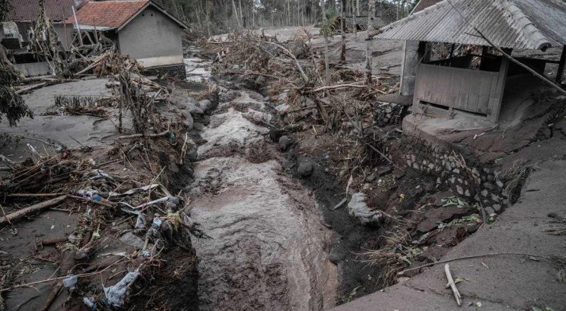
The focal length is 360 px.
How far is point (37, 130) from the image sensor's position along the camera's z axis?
1073 cm

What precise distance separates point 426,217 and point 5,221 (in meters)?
7.74

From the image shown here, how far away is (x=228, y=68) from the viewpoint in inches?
968

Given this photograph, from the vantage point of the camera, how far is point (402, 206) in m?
7.81

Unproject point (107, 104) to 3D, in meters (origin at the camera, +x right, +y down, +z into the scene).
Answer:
(-6.54, -1.91, 13.37)

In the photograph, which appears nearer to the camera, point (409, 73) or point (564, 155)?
point (564, 155)

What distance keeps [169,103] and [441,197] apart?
11.5 meters

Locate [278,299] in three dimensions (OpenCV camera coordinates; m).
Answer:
(-0.09, 2.87, 7.13)

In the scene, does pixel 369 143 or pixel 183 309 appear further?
pixel 369 143

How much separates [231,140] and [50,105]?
6754mm

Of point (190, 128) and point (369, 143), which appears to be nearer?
point (369, 143)

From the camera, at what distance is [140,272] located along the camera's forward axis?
531 centimetres

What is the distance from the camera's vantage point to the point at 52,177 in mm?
7473

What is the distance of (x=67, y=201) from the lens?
7.04m

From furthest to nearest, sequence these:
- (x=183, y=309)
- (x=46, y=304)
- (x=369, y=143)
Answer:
1. (x=369, y=143)
2. (x=183, y=309)
3. (x=46, y=304)

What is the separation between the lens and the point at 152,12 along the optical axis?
20.1 meters

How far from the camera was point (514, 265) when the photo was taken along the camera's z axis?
4.45 m

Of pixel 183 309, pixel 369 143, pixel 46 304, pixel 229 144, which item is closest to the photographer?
pixel 46 304

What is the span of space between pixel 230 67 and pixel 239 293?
19.7 metres

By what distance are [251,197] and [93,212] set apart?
4.58 metres

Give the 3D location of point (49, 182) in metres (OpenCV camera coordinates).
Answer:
(-4.81, 0.55, 7.38)

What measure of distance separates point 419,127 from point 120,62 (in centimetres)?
1374

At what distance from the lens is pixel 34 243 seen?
5977 millimetres
